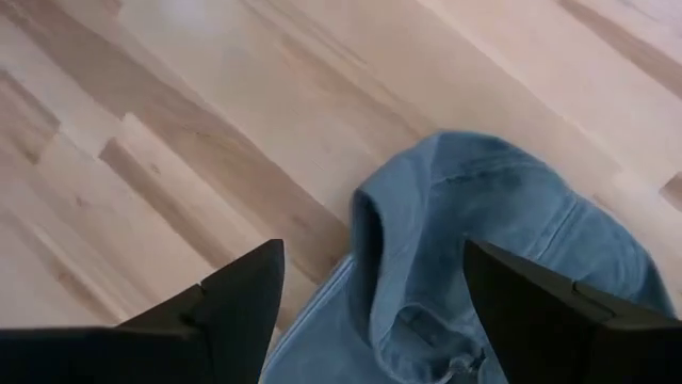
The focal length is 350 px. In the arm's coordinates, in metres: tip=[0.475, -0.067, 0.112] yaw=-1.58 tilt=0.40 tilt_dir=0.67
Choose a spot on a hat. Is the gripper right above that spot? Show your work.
Hat: at (501, 208)
Spot straight below the gripper: (400, 224)
Gap right in the picture: about 0.051 m
Gap up in the picture: about 0.006 m
Picture right, in the arm's axes = (cos(yaw), sin(yaw)) = (cos(-1.58), sin(-1.58)) = (-0.009, -1.000)
Picture up, in the arm's axes = (-sin(yaw), cos(yaw)) = (1.000, -0.009)
Move = gap right * picture right + gap up * picture up = 0.051 * (-0.009, -1.000) + 0.006 * (1.000, -0.009) = (0.006, -0.051) m
New position = tip + move = (0.475, -0.067) + (0.006, -0.051) = (0.481, -0.118) m
Length of the move = sqrt(0.006^2 + (-0.051)^2) = 0.051 m
Lined up (within 0.02 m)? 0.051 >= 0.02, so no
